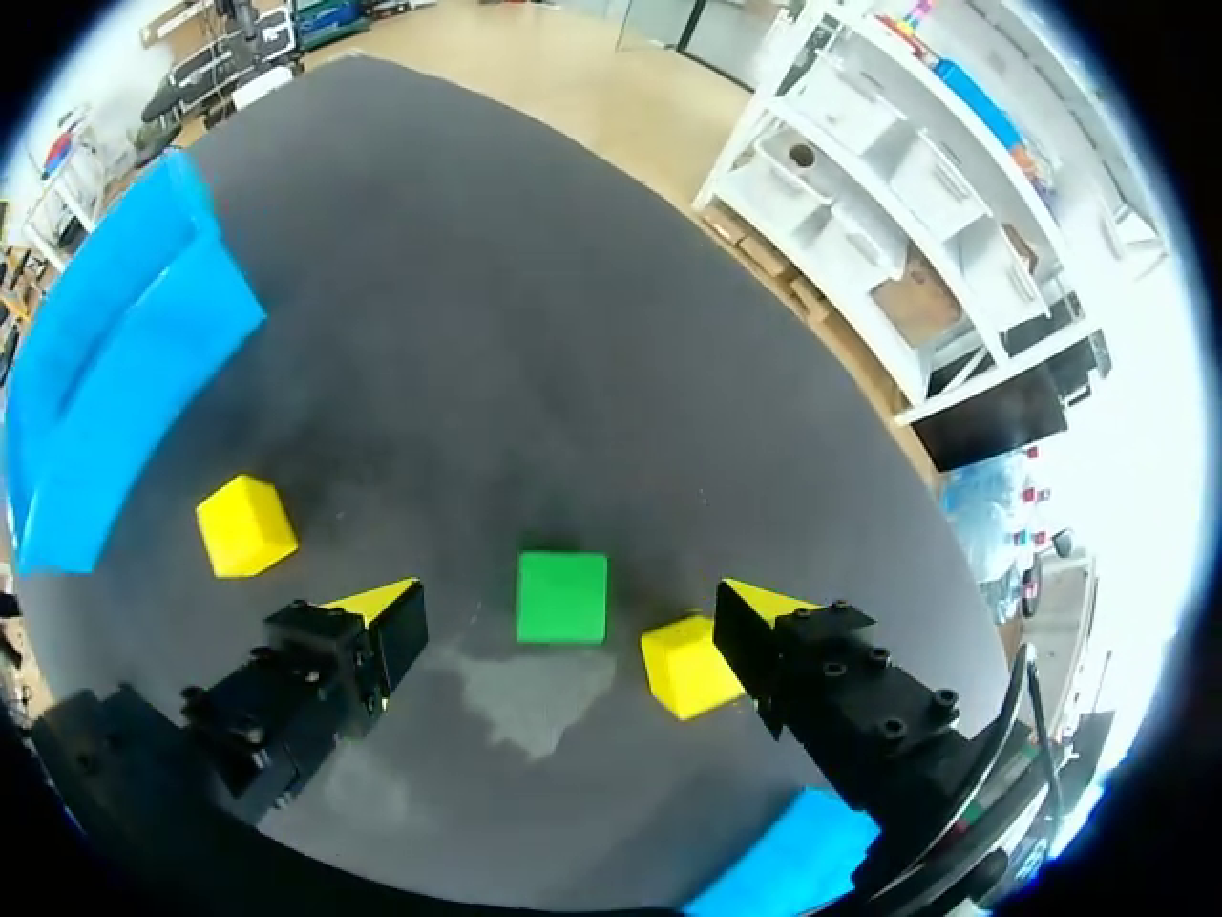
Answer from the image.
Input: Tell me how far into the scene the green cube at (x=560, y=597) sits, measured from the camera.
(1) 10 in
(2) 2 in
(3) 5 in
Output: (3) 5 in
Input: Jaw opening for the green cube at (x=560, y=597) (inches)? No need to be exact.
Output: 1 in
Input: Measure the straight-line distance from the yellow cube at (x=694, y=665) to the green cube at (x=560, y=597). Use inches. No need to be exact.
Output: 2 in
